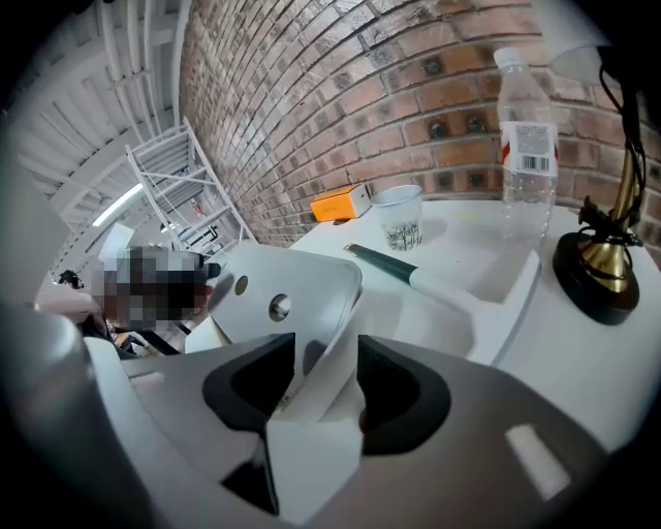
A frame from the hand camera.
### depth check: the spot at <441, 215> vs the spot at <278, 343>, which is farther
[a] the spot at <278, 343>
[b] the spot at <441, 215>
[b]

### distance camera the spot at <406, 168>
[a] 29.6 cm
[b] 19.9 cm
[a]

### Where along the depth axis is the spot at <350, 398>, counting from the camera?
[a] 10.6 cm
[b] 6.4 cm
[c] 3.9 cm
[a]

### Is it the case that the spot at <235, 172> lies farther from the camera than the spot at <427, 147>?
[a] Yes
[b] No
[a]

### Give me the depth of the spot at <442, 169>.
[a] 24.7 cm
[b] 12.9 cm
[a]

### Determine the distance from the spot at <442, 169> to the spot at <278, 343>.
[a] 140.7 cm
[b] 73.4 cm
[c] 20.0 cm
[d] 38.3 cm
[d]

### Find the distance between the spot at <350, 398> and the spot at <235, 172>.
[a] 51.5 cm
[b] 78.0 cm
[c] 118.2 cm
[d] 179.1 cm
[c]

